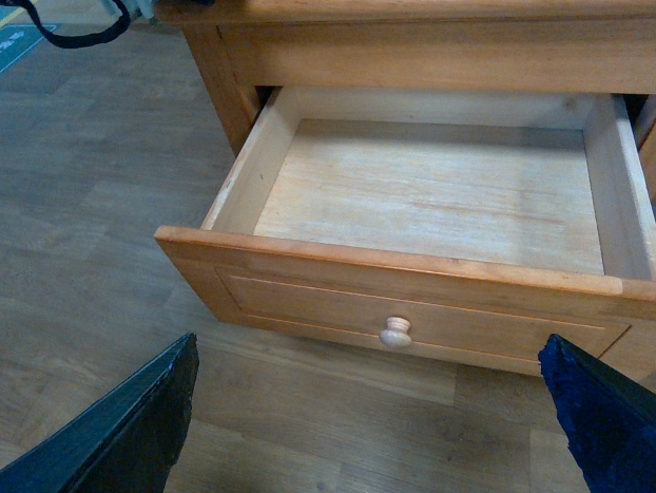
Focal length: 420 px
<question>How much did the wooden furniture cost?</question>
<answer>I can't tell the price of the furniture from a photo.</answer>
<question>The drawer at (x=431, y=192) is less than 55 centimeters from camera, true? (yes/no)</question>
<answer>yes</answer>
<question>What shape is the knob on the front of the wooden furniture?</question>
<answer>The knob is rounded.</answer>
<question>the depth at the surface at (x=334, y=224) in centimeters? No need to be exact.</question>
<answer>roughly 42 centimeters</answer>
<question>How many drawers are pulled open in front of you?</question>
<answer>Just one.</answer>
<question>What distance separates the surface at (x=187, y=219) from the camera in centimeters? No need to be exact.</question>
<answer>roughly 89 centimeters</answer>
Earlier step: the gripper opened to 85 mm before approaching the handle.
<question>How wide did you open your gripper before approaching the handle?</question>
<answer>85 mm.</answer>
